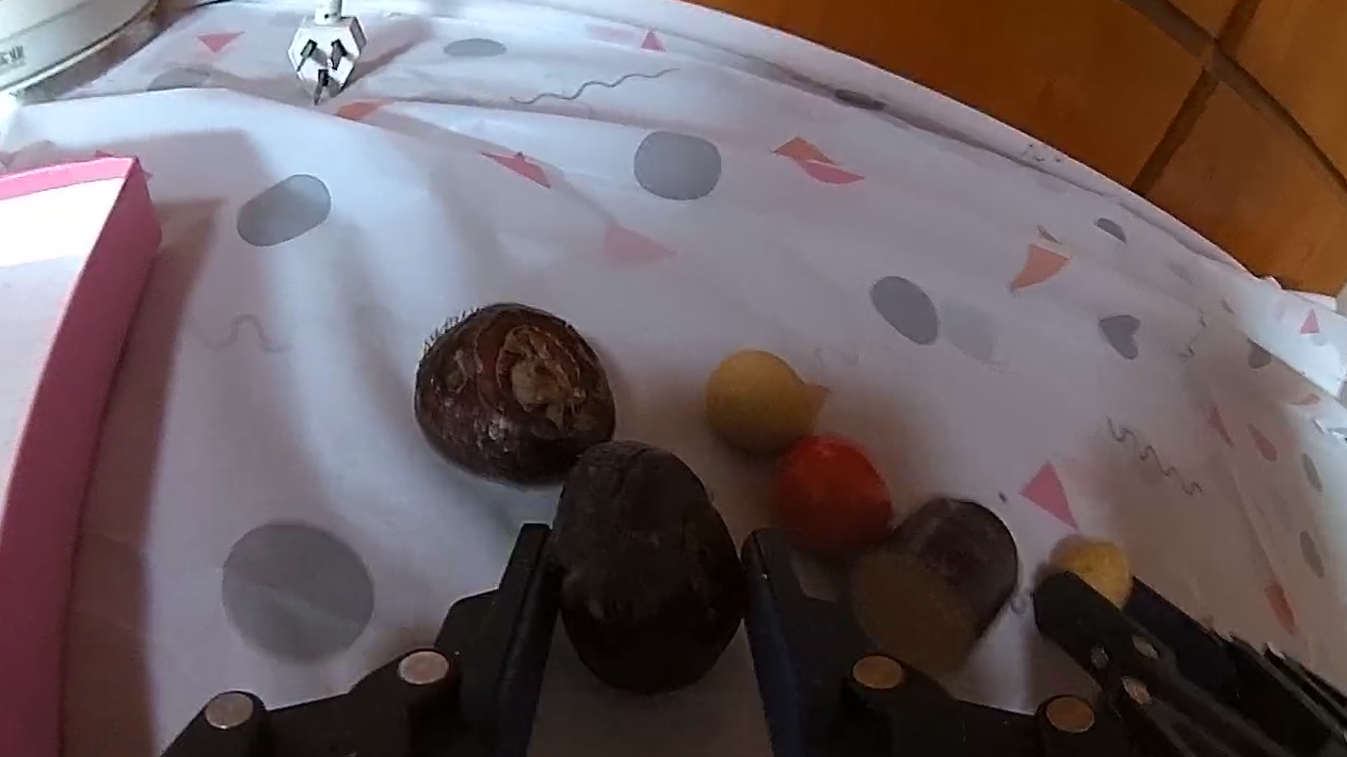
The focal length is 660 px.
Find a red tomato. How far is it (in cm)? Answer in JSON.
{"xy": [833, 496], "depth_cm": 14.3}
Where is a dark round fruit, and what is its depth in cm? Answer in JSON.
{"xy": [513, 395], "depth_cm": 13.4}
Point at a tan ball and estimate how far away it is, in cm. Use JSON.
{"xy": [762, 404], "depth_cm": 15.9}
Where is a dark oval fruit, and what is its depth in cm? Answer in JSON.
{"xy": [643, 553], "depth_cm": 9.9}
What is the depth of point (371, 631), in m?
0.110
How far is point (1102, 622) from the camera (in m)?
0.132
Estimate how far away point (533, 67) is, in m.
0.279
